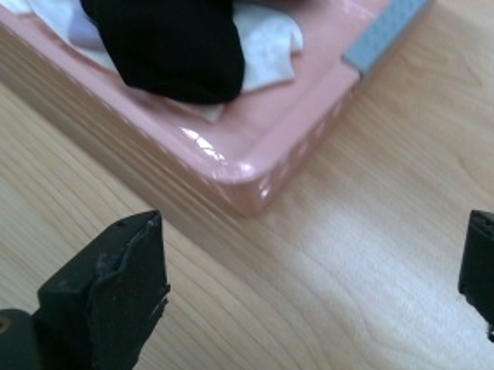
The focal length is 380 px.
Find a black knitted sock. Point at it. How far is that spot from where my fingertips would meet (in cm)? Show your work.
Where the fingertips would meet: pixel (309, 230), depth ≈ 11.2 cm
Black knitted sock: pixel (171, 39), depth ≈ 20.1 cm
Ahead = object depth - fingertip depth = 20.1 - 11.2 = 8.9 cm
Right of the fingertips ≈ -6.7 cm
Down from the fingertips ≈ -9.7 cm
Total distance = sqrt(ahead^2 + right^2 + down^2) = sqrt(8.9^2 + (-6.7)^2 + (-9.7)^2) = 14.8 cm
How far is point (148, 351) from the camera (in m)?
0.19
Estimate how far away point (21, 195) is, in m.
0.22
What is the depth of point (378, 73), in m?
0.23
